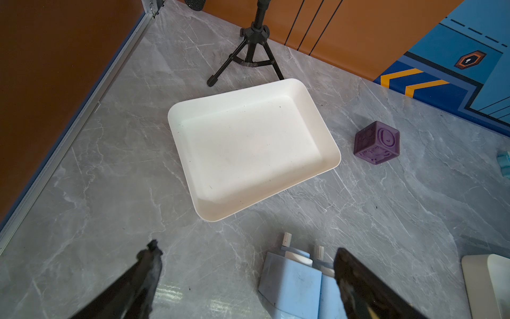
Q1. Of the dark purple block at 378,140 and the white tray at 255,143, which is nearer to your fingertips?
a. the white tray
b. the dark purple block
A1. a.

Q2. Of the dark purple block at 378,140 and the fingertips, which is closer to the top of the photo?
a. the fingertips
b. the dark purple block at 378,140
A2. b.

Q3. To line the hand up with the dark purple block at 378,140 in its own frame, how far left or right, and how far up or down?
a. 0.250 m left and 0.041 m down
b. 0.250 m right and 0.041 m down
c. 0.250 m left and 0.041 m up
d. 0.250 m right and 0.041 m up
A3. b.

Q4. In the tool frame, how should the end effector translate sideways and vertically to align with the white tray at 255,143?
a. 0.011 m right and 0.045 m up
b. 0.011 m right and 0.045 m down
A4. b.

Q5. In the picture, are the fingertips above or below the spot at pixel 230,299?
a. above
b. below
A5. a.

